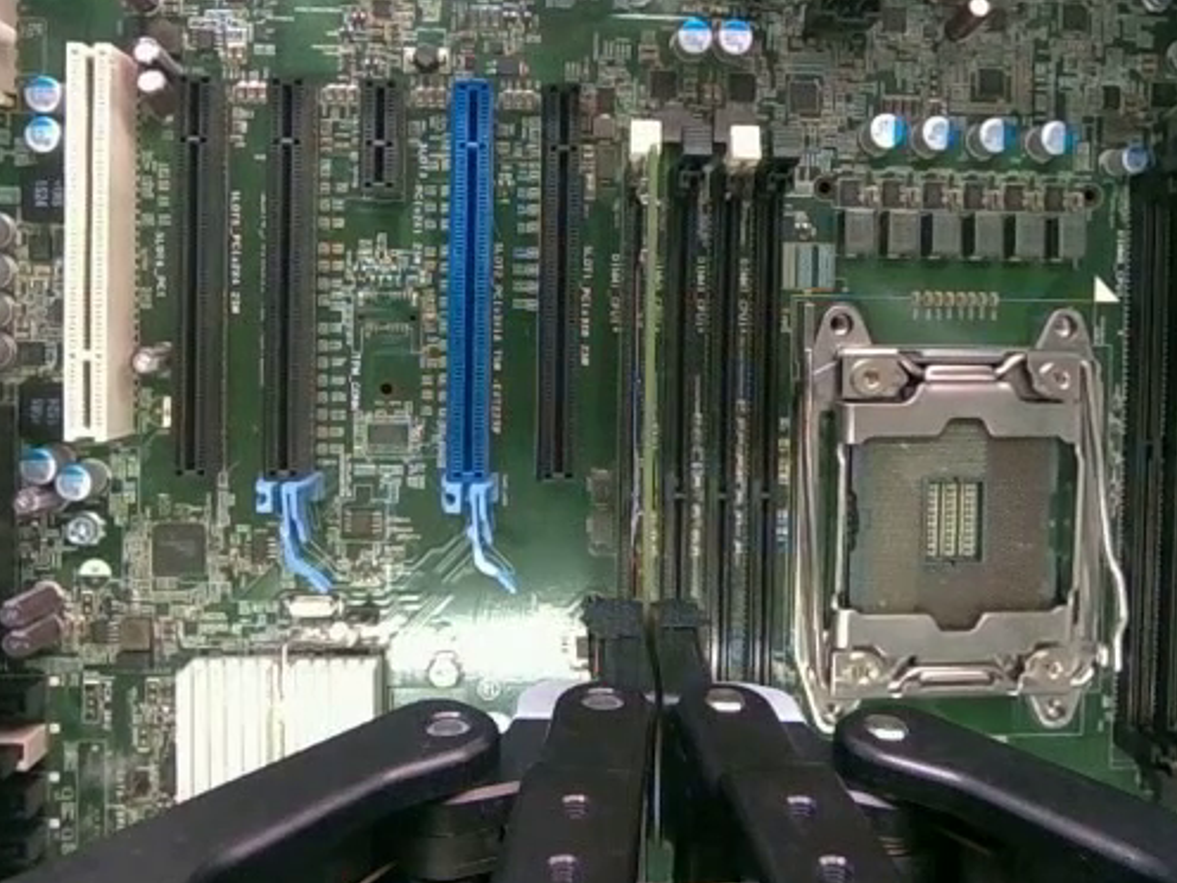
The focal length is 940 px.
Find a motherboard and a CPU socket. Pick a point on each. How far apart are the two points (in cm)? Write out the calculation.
Motherboard: pixel (473, 278), depth: about 21.4 cm
CPU socket: pixel (952, 525), depth: about 22.6 cm
Gap in the image plane: about 12.9 cm
Depth gap = 22.6 - 21.4 = 1.2 cm
Total distance = sqrt(gap in the image plane^2 + depth gap^2) = sqrt(12.9^2 + 1.2^2) = 13.0 cm
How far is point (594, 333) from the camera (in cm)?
22.2
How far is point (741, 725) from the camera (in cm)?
10.2
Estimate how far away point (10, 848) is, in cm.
20.9
